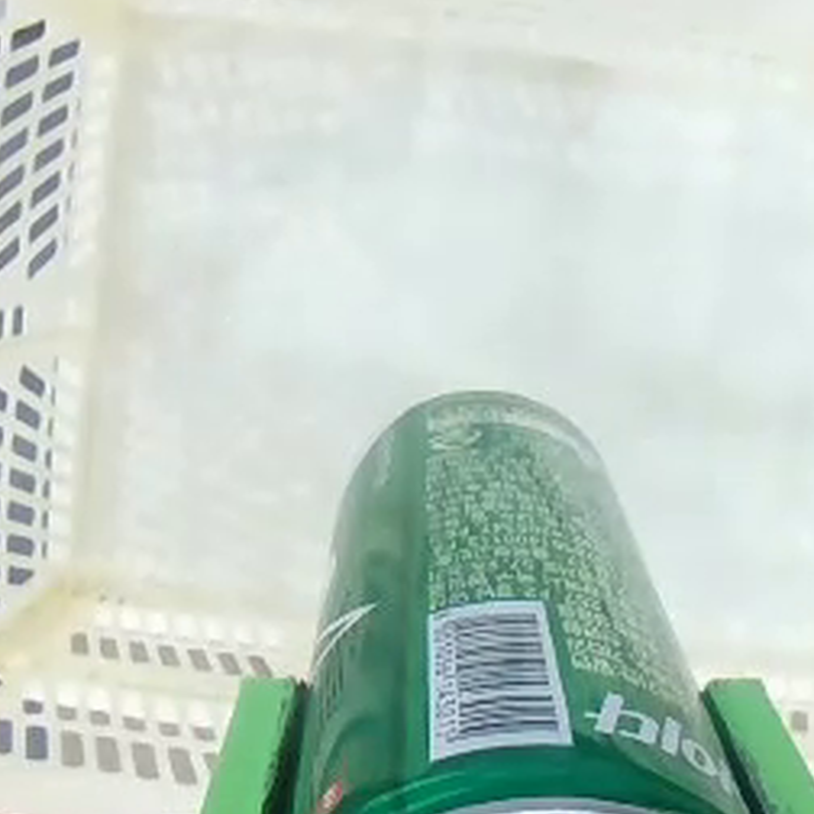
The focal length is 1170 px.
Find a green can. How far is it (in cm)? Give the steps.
Pixel: (511, 696)
Endpoints: (298, 763), (728, 763)
Size in pixels = 728 − 298 = 430 px
True size ≈ 4.4 cm
Depth = focal length × true size / size in pixels = 1170 × 4.4 / 430 = 12.0 cm
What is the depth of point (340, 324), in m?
0.450
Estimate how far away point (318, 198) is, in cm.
44.2
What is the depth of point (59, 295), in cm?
41.1
